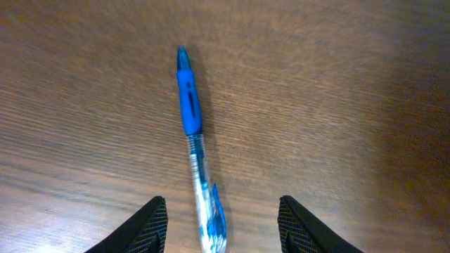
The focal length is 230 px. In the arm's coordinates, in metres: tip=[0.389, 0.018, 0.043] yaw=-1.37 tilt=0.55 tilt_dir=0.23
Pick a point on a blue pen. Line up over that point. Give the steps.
Blue pen: at (209, 211)
Where the gripper would land: (225, 187)
Error right in the picture ≈ -0.009 m
Error up in the picture ≈ -0.014 m
Picture right, in the arm's axes = (cos(yaw), sin(yaw)) = (cos(-1.37), sin(-1.37)) = (0.199, -0.980)
Picture up, in the arm's axes = (-sin(yaw), cos(yaw)) = (0.980, 0.199)
Move = error right × picture right + error up × picture up = -0.009 × (0.199, -0.980) + (-0.014) × (0.980, 0.199) = (-0.016, 0.006) m
Goal = tip + move = (0.389, 0.018) + (-0.016, 0.006) = (0.373, 0.024) m
Distance to move = √((-0.016)² + 0.006²) = 0.017 m
Lined up already (within 0.02 m)? 0.017 < 0.02, so yes
